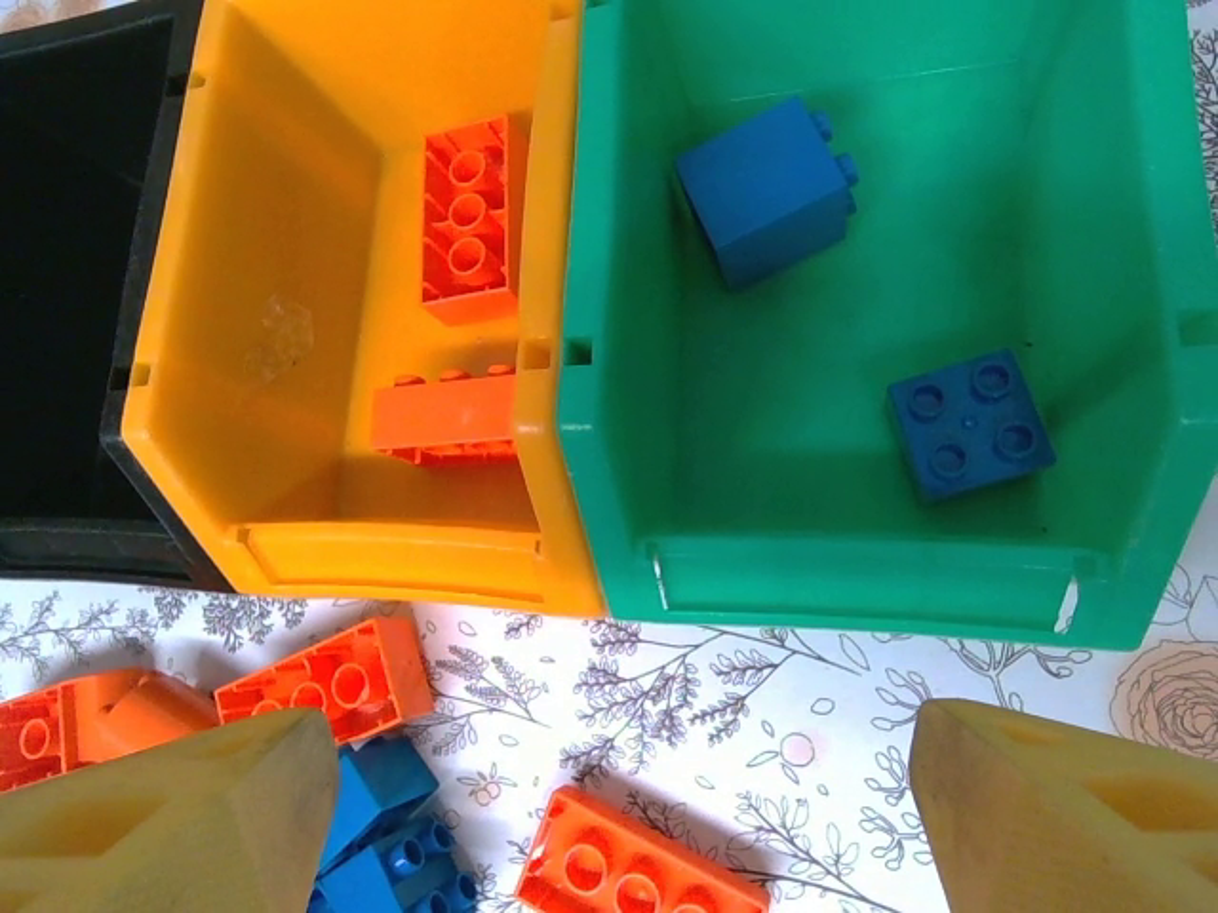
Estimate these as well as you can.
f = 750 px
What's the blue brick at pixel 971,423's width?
Close to 3.2 cm.

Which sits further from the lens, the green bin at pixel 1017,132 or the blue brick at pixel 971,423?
My answer is the green bin.

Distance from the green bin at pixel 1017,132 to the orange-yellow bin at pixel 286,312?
Around 22.7 cm, point to point.

